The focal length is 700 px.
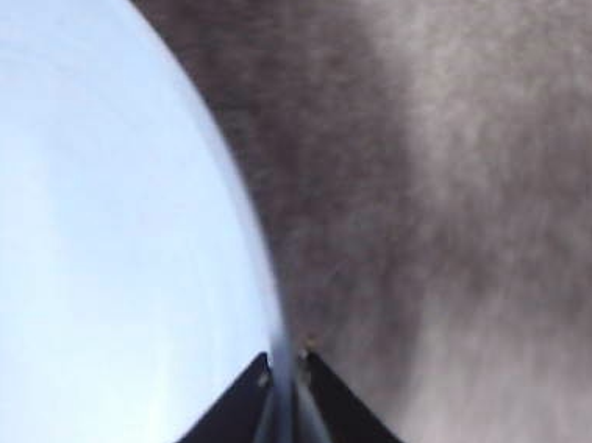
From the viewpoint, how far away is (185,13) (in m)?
0.178

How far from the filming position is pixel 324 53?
160 millimetres

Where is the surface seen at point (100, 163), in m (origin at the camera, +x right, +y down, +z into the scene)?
(-0.045, -0.013, 0.162)

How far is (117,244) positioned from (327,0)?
73 mm

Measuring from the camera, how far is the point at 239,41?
0.560 feet

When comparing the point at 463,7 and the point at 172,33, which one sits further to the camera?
the point at 172,33

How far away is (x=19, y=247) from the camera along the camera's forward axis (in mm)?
174

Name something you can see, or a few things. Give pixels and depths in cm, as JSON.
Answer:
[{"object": "blue plate", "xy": [7, 223], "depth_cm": 17.4}]

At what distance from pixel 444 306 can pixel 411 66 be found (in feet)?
0.171

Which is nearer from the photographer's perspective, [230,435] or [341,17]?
[230,435]

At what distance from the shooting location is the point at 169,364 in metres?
0.160

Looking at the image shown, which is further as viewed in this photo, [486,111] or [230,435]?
[486,111]

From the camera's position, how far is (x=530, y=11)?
0.455ft

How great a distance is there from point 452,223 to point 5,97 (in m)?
0.108

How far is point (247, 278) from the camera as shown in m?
0.149

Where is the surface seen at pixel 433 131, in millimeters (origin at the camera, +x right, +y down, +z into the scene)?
(29, -19, 150)

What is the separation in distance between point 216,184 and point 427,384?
0.064 meters

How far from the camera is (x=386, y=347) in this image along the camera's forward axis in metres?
0.160
